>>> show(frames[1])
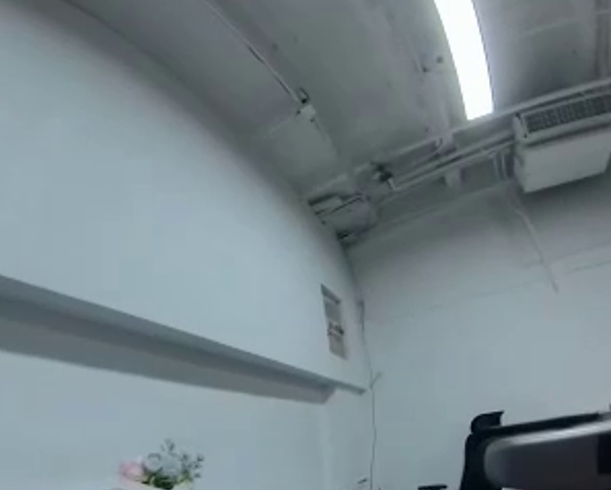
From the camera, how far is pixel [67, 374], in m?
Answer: 0.7 m
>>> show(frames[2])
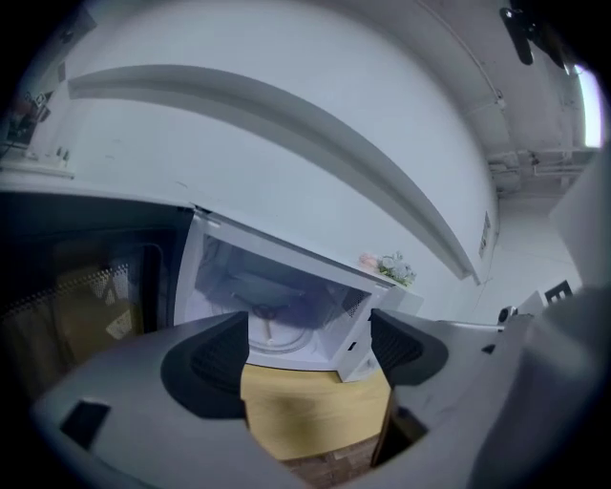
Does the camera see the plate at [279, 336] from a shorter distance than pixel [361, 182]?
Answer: Yes
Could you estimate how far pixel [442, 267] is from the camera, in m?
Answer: 1.1 m
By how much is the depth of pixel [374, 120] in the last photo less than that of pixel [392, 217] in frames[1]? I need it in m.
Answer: 3.1 m
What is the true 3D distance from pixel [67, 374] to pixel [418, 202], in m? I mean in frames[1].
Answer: 3.5 m
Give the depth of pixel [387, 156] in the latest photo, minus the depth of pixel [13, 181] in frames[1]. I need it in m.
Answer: -0.1 m
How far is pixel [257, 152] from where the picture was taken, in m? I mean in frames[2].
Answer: 0.6 m
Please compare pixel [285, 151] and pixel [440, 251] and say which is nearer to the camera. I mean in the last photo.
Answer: Pixel [285, 151]
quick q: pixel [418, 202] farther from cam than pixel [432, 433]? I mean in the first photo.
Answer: Yes
